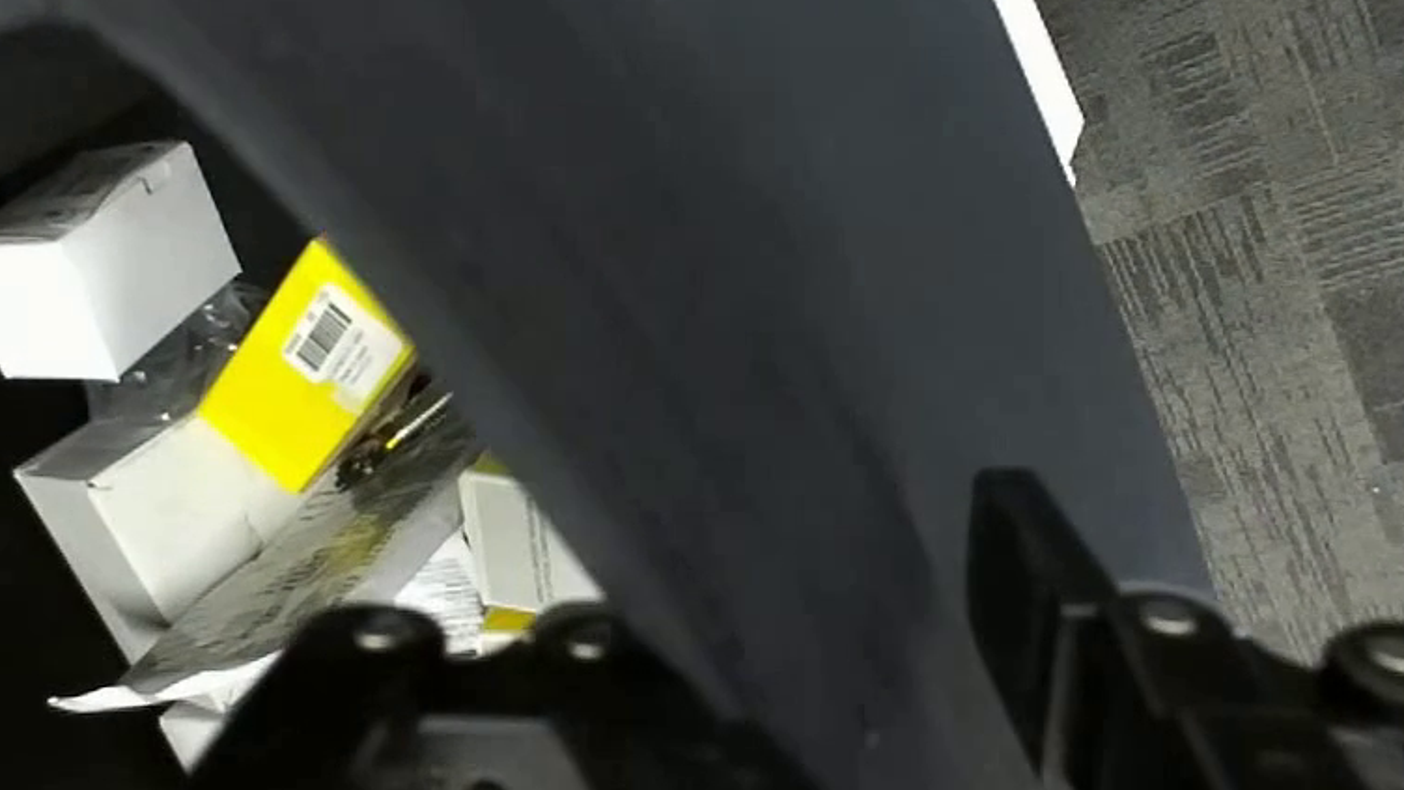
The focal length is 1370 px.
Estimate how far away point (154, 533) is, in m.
0.476
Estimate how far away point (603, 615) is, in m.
0.128
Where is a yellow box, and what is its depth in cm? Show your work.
Position in the image: (314, 370)
Edge pixels: (254, 324), (366, 418)
Size in pixels = √((366 - 254)² + (418 - 324)²) = 146 px
Physical size ≈ 4.8 cm
Distance = focal length · physical size / size in pixels = 1370 · 4.8 / 146 = 45.0 cm
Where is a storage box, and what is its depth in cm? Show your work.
Position in the image: (98, 258)
Edge pixels: (43, 182), (153, 345)
Size in pixels = √((153 - 43)² + (345 - 182)²) = 197 px
Physical size ≈ 6.7 cm
Distance = focal length · physical size / size in pixels = 1370 · 6.7 / 197 = 46.6 cm
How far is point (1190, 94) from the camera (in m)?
1.253
